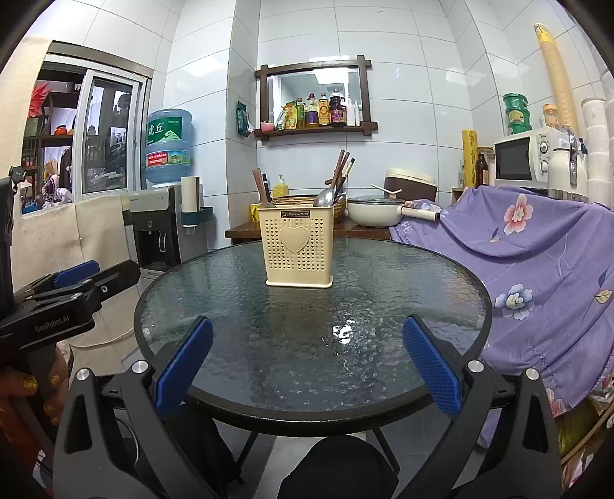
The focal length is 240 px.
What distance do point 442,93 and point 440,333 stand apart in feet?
5.241

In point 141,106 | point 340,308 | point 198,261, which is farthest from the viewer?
point 141,106

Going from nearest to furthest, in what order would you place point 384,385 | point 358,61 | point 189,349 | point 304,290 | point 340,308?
point 189,349 < point 384,385 < point 340,308 < point 304,290 < point 358,61

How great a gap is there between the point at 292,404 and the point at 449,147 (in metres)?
1.612

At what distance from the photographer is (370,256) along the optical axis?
657mm

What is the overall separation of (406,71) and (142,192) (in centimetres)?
173.5

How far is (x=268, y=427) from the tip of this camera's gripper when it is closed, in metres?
0.139

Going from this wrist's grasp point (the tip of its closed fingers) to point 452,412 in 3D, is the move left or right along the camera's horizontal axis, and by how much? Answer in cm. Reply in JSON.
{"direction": "right", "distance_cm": 5.0}

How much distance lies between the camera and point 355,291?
435 millimetres

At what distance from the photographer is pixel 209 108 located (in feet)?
3.483

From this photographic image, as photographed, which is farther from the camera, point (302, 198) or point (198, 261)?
point (302, 198)

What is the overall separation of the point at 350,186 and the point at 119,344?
5.388 ft

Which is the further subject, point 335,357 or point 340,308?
point 340,308

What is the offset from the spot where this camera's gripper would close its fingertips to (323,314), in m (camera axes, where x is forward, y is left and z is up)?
(0.233, -0.026, -0.069)

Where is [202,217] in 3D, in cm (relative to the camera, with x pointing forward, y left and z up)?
(105.6, 50.3, 14.6)

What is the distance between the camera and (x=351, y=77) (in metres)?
1.241

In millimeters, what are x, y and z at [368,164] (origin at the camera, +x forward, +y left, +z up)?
(1374, -385, 518)

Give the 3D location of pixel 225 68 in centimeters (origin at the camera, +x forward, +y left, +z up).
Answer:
(98.3, 45.0, 100.0)

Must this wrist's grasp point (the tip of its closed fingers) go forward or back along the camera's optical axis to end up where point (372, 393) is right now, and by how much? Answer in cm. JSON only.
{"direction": "forward", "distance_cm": 7.0}

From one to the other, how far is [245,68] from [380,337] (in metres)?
1.625

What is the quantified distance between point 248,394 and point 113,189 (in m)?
1.293

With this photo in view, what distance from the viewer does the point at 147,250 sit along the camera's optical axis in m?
1.062

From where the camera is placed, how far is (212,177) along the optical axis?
45.61 inches

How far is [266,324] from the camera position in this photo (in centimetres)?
34.0

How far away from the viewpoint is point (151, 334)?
288 mm

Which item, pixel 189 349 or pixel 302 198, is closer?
pixel 189 349

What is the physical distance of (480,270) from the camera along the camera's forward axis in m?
0.661
